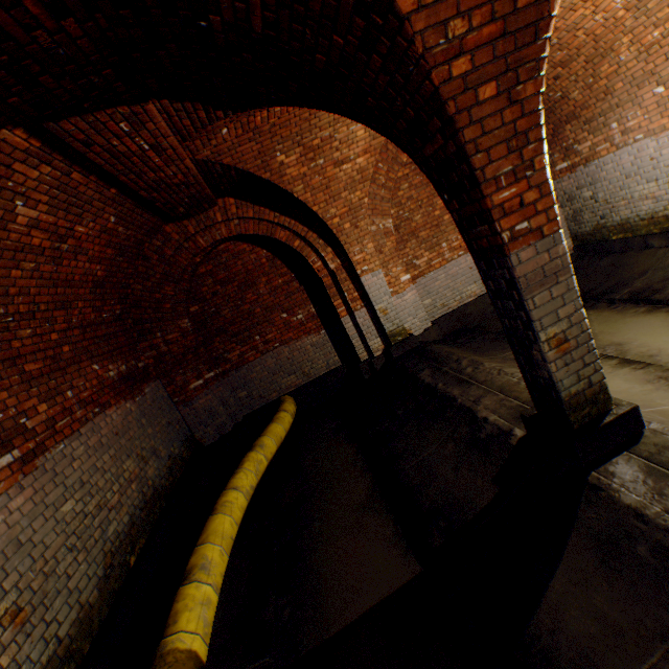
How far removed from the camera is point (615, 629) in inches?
76.9

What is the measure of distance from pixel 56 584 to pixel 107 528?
82cm

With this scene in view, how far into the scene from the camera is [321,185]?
19.5 feet

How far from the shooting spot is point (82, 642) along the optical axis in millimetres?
2955

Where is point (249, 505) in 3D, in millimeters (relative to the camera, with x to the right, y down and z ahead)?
(-1279, 2567, 5023)

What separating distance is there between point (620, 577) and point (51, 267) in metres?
5.97

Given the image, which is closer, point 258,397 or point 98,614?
point 98,614

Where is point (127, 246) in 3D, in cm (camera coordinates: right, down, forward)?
(-343, -146, 554)

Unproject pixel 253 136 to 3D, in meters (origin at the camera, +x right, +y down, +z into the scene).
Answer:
(-1.12, -2.73, 4.61)

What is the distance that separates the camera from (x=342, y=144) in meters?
5.55

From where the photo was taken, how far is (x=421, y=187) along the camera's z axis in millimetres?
7512

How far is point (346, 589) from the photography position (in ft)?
10.5

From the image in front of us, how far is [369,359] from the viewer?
7.43m

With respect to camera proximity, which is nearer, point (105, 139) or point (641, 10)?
point (105, 139)

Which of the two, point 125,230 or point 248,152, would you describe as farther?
point 125,230

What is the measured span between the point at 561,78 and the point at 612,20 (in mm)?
1146

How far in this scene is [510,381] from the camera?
429cm

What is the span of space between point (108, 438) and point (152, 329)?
2.58 metres

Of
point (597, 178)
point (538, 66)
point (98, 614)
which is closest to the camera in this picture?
point (538, 66)

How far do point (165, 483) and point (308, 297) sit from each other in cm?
452

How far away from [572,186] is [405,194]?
3553 mm

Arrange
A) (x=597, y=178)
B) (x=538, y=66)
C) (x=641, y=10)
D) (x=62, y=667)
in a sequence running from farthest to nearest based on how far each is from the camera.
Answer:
(x=597, y=178)
(x=641, y=10)
(x=62, y=667)
(x=538, y=66)

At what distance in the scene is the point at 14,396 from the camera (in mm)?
3393
